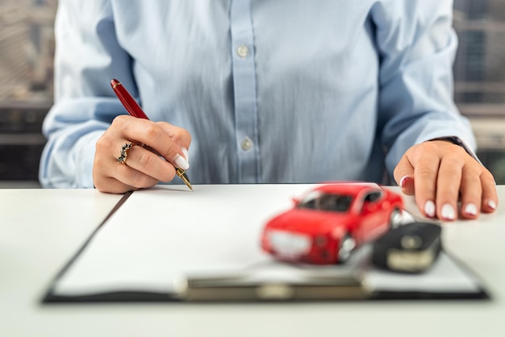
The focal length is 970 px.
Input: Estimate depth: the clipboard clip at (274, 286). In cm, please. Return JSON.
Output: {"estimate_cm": 51.1}
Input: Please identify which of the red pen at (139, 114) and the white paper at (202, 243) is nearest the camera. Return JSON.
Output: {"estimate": "white paper"}
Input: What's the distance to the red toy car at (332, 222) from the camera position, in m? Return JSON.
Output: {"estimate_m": 0.537}
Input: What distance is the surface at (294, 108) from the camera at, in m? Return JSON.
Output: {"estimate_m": 1.009}
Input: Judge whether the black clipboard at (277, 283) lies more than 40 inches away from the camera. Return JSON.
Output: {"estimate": false}
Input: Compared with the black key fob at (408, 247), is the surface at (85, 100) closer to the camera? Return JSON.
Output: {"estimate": false}
